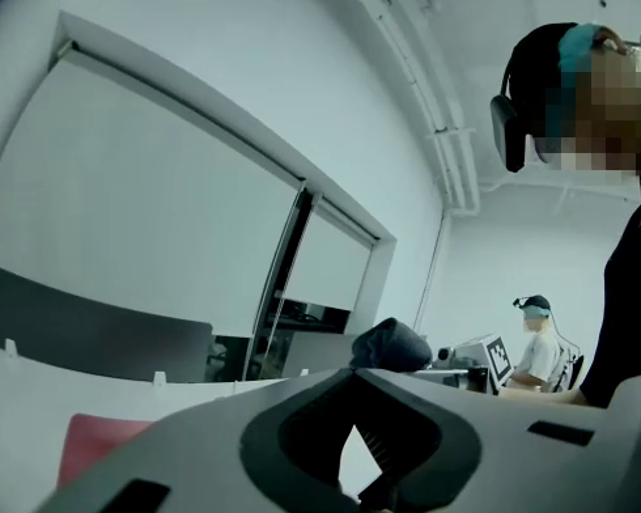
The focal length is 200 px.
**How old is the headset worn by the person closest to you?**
I can't tell its age from a photo.

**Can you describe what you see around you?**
I'm in a white-walled room with pale blinds over the windows and pipes running along the ceiling. A person in dark clothing and a headset is close by on the right, and another person in a light shirt and cap is further back. Part of a pale gripper with a dark opening fills the bottom of my view.

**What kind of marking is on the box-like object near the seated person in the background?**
It has a black-and-white blocky square pattern, like a printed marker.

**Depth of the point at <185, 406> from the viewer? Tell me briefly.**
The point at <185, 406> sits about 18.2 inches away.

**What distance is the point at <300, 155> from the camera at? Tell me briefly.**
Close to 32.8 inches.

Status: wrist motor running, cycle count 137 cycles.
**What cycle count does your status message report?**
137 cycles.

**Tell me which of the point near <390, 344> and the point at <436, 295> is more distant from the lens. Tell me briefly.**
I think the point at <436, 295>.

